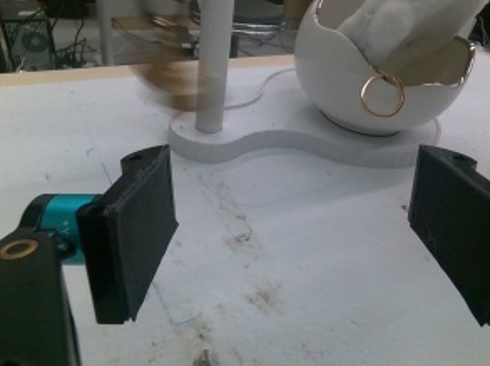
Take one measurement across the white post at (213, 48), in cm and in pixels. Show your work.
Physical size ~ 1.8 cm
Edges: (199, 48), (227, 49)
Apparent size = sqrt((227 - 199)**2 + (49 - 48)**2) = 28 px
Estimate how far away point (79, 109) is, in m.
0.291
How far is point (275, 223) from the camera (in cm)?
21.9
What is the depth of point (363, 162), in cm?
28.3
